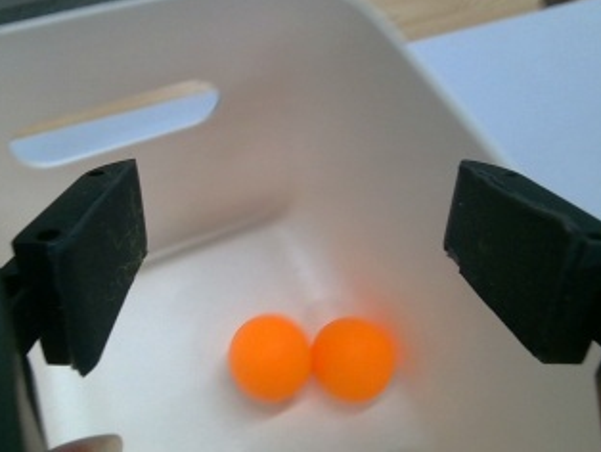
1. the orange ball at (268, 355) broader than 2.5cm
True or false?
True.
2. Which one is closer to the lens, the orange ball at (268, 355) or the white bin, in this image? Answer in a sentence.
The nearer one is the orange ball.
